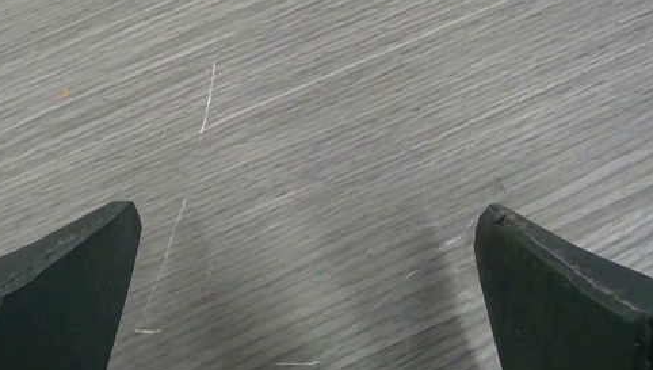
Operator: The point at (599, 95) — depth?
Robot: 7.9 in.
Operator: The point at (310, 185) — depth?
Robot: 7.7 in.
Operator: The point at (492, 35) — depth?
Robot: 8.3 in.
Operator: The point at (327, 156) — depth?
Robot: 7.8 in.
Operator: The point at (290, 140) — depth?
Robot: 7.9 in.
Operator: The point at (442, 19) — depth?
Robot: 8.4 in.
